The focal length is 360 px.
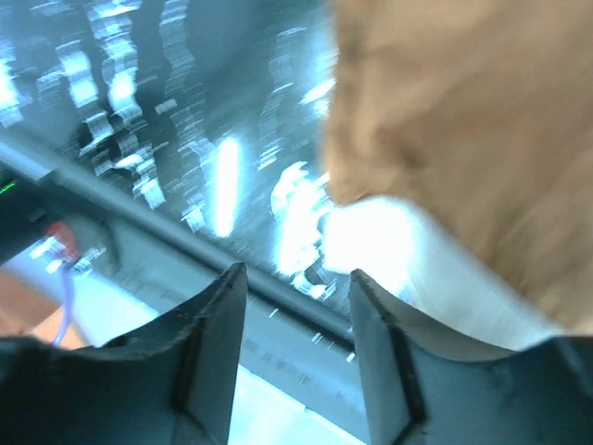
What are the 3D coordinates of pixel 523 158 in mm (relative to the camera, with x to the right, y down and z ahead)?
(76, -23, 122)

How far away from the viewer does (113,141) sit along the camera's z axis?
8.71 inches

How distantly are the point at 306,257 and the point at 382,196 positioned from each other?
0.066 meters

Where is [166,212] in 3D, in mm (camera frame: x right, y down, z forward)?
(-90, -9, 244)

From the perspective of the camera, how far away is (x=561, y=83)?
0.104m

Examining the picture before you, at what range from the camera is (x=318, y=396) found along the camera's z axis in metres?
0.304

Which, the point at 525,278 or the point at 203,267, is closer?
the point at 525,278

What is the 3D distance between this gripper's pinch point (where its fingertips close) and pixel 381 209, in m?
0.048

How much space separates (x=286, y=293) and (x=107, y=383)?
192 mm

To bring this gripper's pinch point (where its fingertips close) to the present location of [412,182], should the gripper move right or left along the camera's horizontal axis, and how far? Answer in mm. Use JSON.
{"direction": "right", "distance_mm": 47}

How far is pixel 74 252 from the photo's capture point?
362 millimetres

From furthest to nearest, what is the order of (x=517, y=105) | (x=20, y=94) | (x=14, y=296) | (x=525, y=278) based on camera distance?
(x=14, y=296), (x=20, y=94), (x=525, y=278), (x=517, y=105)

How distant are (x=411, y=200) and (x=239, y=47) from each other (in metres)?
0.094

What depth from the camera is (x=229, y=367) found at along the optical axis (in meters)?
0.112

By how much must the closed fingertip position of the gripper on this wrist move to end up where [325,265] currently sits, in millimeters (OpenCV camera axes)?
(16, 2, 53)

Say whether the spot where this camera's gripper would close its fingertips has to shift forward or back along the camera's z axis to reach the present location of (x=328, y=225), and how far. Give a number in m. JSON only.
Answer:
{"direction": "forward", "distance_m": 0.034}

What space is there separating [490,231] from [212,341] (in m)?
0.114

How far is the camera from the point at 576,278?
0.139 meters

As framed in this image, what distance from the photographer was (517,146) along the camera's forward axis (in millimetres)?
120

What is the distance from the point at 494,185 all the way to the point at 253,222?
0.409 ft

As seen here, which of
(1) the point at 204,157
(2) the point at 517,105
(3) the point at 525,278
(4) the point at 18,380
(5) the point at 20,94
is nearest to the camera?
(4) the point at 18,380

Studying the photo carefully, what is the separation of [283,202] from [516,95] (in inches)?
4.37

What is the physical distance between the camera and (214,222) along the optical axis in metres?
0.226

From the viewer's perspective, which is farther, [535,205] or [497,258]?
[497,258]

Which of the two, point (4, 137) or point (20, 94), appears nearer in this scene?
point (20, 94)

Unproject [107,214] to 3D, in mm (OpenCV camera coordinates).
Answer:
(-151, -9, 284)

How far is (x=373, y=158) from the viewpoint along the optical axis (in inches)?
5.78
